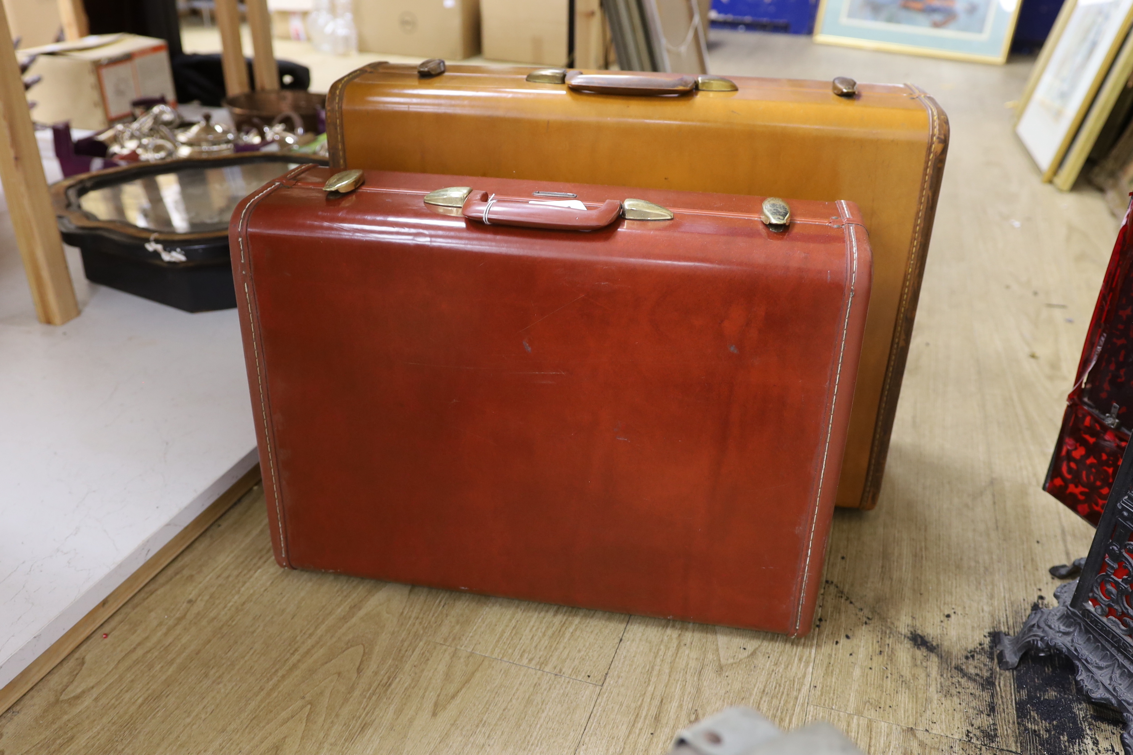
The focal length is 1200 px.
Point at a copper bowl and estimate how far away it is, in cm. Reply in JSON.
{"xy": [274, 108], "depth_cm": 212.9}
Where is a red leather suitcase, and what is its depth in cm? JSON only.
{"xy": [552, 388], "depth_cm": 108.5}
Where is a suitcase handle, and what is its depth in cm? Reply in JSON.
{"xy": [538, 214], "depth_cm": 104.4}
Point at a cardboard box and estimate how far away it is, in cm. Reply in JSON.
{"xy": [100, 81], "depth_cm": 233.7}
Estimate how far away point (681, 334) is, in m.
1.048
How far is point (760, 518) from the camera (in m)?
1.104
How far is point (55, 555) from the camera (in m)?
1.174
